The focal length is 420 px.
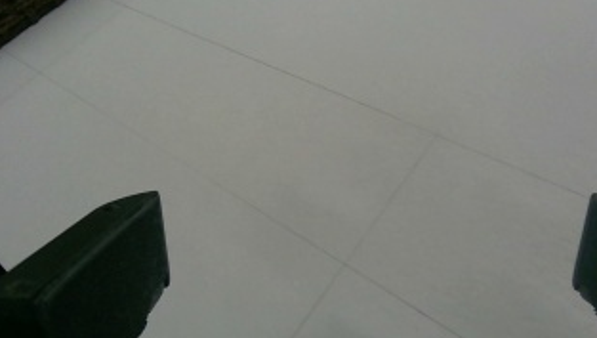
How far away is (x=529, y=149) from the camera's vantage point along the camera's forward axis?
21.3cm

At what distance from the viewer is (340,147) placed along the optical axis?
0.797 feet

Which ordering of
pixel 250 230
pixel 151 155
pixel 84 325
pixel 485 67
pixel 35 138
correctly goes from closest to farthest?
pixel 84 325
pixel 250 230
pixel 485 67
pixel 151 155
pixel 35 138

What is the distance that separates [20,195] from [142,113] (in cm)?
9.2

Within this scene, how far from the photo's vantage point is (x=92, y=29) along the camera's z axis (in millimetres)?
371

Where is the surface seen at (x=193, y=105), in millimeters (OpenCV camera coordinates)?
(-71, -43, 291)

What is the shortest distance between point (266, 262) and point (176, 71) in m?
0.173

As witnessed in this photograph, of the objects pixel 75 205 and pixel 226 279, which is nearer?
pixel 226 279

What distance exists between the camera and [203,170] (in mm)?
256

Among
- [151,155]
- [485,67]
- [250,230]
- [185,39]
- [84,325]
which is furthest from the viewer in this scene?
[185,39]

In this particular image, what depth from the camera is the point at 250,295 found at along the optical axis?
205 mm

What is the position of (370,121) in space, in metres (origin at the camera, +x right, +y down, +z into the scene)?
(0.044, -0.029, 0.249)

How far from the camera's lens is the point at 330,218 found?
21.8cm

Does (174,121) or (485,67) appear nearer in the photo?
(485,67)

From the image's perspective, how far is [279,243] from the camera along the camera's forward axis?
0.711 ft

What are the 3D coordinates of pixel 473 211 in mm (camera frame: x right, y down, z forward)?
(88, 21, 201)

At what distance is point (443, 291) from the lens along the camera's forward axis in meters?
0.183

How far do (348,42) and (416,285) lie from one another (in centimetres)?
17.8

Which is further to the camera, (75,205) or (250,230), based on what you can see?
(75,205)

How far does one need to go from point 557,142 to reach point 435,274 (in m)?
0.101

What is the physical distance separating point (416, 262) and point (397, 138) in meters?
0.076

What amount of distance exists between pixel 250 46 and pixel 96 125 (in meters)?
0.122

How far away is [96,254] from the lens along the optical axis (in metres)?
0.068
